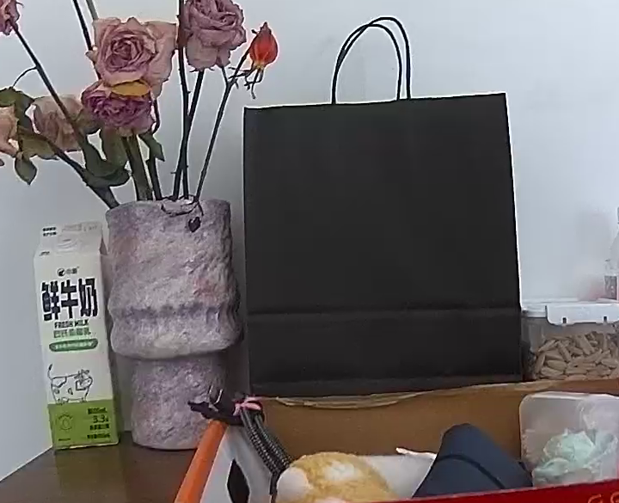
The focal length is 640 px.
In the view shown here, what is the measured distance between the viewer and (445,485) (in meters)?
0.30

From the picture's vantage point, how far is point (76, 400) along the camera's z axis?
0.62 m

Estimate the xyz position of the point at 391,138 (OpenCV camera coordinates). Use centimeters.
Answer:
(7.6, -10.7, 59.5)

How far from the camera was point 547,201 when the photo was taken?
0.69 m

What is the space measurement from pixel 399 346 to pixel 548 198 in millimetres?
260

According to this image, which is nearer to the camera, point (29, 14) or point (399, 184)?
point (399, 184)

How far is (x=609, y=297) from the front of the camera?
641 millimetres

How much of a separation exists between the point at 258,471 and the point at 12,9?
1.591 ft

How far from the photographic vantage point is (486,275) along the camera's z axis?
1.875 feet

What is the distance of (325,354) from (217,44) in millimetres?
297

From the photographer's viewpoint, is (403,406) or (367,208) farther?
(367,208)

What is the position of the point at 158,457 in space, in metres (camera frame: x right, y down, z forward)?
(-0.142, 0.190, 0.566)

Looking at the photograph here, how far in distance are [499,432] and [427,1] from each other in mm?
490

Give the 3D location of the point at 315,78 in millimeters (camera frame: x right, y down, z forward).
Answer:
(6, -196, 706)

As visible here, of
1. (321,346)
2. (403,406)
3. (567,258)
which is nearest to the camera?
(403,406)

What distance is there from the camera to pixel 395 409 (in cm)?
47.2

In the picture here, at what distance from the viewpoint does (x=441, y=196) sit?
58.2cm

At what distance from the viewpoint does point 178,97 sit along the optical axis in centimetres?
71.7

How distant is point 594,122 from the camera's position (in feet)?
2.24

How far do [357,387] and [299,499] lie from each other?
0.26 m

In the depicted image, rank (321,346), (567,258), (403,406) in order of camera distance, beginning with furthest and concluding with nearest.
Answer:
(567,258)
(321,346)
(403,406)

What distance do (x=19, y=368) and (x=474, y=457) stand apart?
1.963 ft
